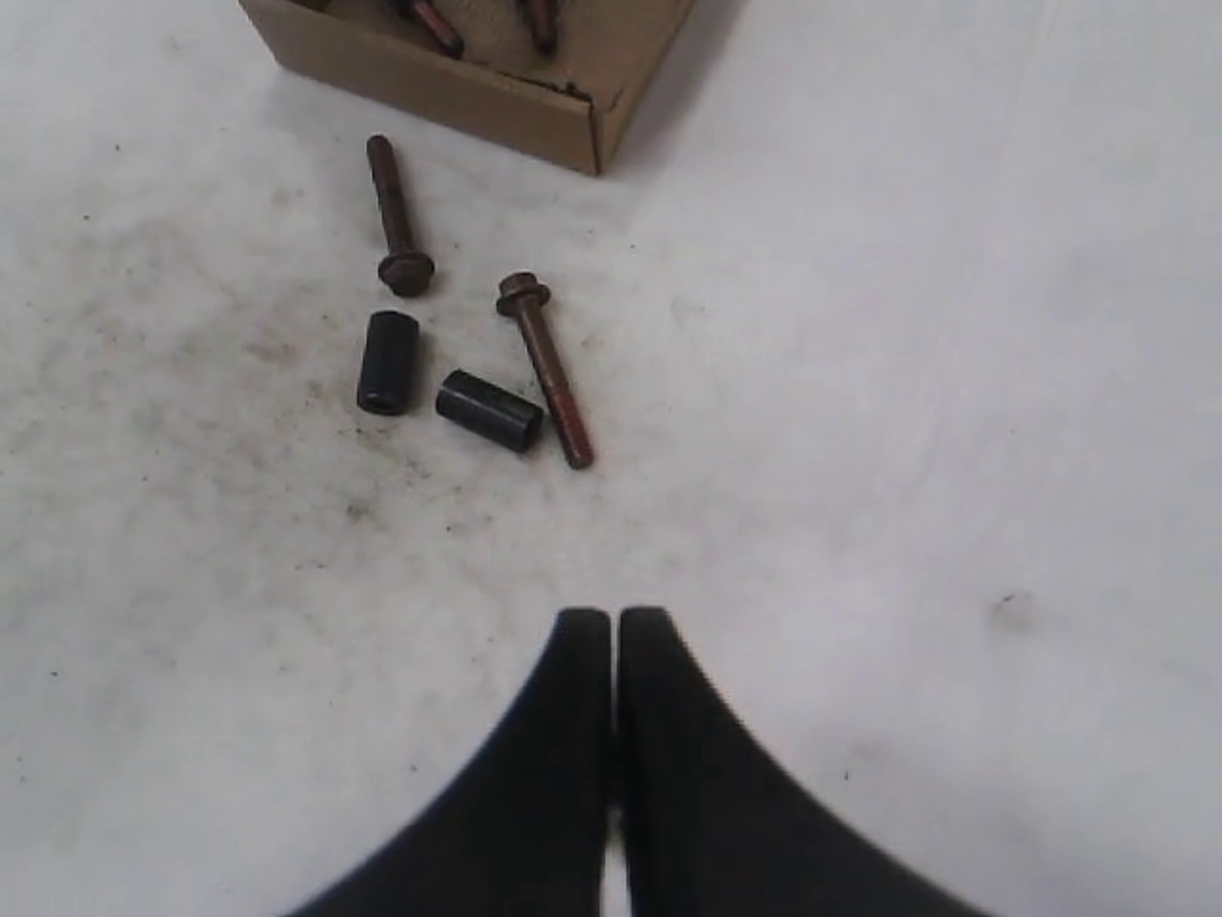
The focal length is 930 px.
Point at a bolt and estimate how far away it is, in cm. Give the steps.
Position in the image: (524, 297)
Edges: (516, 273), (565, 458)
Size in the image = sqrt((565 - 516)^2 + (458 - 273)^2) = 191 px
Actual size ≈ 7.0 cm
Distance from the camera = focal length * actual size / size in the image = 930 * 7.0 / 191 = 34.1 cm
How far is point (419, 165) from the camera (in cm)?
37.8
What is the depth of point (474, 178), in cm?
37.5
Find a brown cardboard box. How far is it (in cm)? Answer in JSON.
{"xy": [562, 109], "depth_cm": 33.9}
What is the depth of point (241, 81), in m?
0.397
